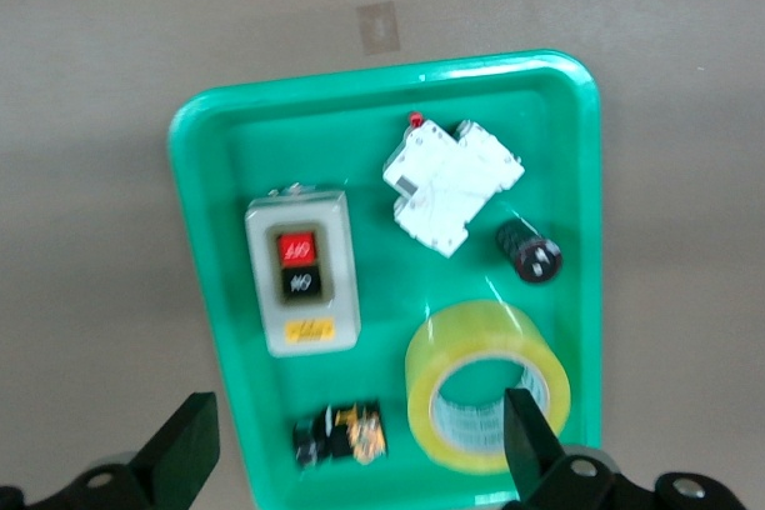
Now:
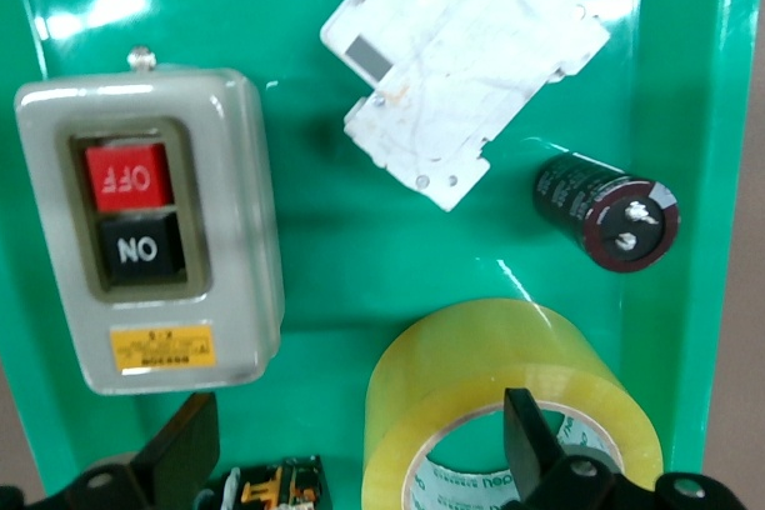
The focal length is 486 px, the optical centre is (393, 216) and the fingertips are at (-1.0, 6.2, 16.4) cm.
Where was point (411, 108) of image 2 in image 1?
[428, 207]
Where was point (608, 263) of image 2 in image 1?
[530, 282]
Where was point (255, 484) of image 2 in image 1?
[343, 411]
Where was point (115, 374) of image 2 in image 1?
[285, 345]
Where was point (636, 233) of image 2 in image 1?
[542, 267]
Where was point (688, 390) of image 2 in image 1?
[585, 350]
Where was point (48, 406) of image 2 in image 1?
[238, 367]
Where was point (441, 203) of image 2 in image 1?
[444, 254]
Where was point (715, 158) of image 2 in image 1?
[587, 223]
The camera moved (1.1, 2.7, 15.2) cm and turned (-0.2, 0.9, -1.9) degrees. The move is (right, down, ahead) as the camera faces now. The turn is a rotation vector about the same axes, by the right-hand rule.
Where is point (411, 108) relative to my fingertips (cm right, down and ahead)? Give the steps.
Same point in image 1: (428, 207)
Lens distortion: small
With the camera's turn undone = (428, 207) rotated by (0.2, -0.9, 1.9) degrees = (421, 206)
Parallax in y = 206 − 108 = 98 px
Pixels from centre = 206 − 216 = -10 px
Depth = (focal length × move down − pixels from centre × move ahead) ÷ parallax = (486 × 2.7 − (-10) × 15.2) ÷ 98 = (1312.2 − (-152)) ÷ 98 = 1464.2 ÷ 98 = 14.9 cm
Right of the camera = (x − centre x) × depth ÷ focal length = (411 − 393) × 14.9 ÷ 486 = 0.6 cm
Down from the camera = (y − centre y) × depth ÷ focal length = (108 − 216) × 14.9 ÷ 486 = -3.3 cm
From the fingertips = (right, down, depth) − fingertips = (0.6, -3.3, 14.9) − (-1.0, 6.2, 16.4) = (1.6, -9.5, -1.5) cm
Between the fingers? no
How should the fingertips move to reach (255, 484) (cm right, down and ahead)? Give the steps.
Same point in image 1: (343, 411)
Lens distortion: small
With the camera's turn undone = (343, 411) rotated by (0.2, -0.9, 1.9) degrees = (329, 407)
Parallax in y = 407 − 484 = -77 px
Pixels from centre = 407 − 216 = 191 px
Depth = (focal length × move down − pixels from centre × move ahead) ÷ parallax = (486 × 2.7 − 191 × 15.2) ÷ (-77) = (1312.2 − 2903.2) ÷ (-77) = -1591 ÷ (-77) = 20.7 cm
Right of the camera = (x − centre x) × depth ÷ focal length = (255 − 393) × 20.7 ÷ 486 = -5.9 cm
Down from the camera = (y − centre y) × depth ÷ focal length = (484 − 216) × 20.7 ÷ 486 = 11.4 cm
From the fingertips = (right, down, depth) − fingertips = (-5.9, 11.4, 20.7) − (-1.0, 6.2, 16.4) = (-4.9, 5.2, 4.3) cm
Between the fingers? no
